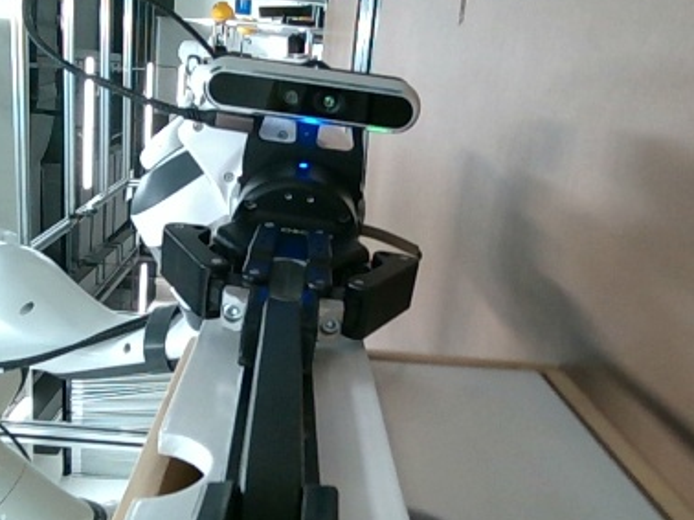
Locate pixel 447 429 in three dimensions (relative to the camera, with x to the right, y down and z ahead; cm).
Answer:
(4.0, 6.8, 28.7)

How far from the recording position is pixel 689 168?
0.28 meters

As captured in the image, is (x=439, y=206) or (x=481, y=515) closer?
(x=481, y=515)

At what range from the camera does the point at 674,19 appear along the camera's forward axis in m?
0.30

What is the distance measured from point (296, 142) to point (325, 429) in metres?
0.14

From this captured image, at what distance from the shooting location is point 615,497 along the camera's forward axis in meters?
0.25

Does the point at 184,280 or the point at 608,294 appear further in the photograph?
the point at 608,294

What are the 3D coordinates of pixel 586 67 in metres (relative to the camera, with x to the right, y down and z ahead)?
(0.128, -0.103, 0.385)

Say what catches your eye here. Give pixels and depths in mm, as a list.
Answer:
- bar (278, 397): 187 mm

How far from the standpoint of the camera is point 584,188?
14.70 inches

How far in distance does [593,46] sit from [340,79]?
15.3 centimetres

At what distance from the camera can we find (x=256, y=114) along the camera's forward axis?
31.1 centimetres

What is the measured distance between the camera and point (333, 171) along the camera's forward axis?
33.0 cm

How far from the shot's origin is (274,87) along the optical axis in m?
0.31

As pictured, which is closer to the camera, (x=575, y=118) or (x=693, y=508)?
(x=693, y=508)

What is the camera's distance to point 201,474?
23.3 centimetres

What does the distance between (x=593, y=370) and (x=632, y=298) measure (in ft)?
0.16

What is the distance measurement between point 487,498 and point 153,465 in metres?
0.11
